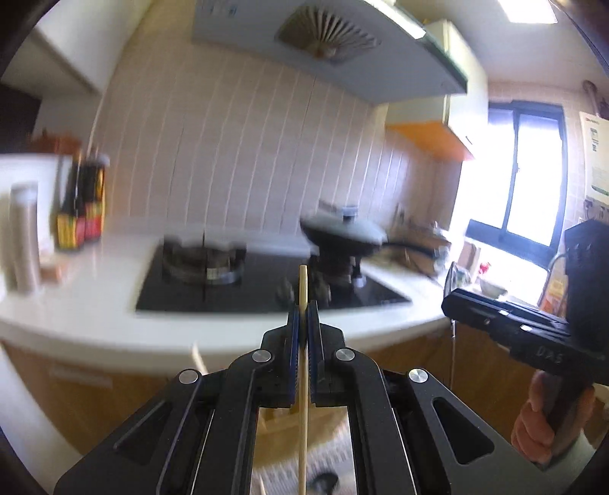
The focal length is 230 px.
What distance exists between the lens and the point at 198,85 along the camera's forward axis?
612mm

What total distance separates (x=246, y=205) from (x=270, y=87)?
1.576 ft

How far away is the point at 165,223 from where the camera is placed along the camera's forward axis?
730mm

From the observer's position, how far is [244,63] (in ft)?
2.125

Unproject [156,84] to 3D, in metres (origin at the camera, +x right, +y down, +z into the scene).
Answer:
(-0.520, -0.591, 0.535)

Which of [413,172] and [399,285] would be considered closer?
[399,285]

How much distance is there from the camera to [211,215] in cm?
80.4

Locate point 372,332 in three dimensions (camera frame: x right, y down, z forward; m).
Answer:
(0.142, 0.168, 0.459)

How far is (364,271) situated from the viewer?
0.887m

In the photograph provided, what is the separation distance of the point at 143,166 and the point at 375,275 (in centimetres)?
94.7

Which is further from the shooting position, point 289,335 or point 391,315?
point 391,315

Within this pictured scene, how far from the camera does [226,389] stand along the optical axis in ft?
0.218

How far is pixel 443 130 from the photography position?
802mm

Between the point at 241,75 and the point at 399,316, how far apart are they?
0.959m

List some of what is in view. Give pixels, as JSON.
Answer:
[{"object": "smooth white countertop", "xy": [95, 296]}, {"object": "glossy black glass hob", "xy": [243, 293]}]

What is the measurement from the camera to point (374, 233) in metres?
0.679

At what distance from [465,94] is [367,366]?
94.4 centimetres

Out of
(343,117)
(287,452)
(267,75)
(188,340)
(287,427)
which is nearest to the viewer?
(287,427)
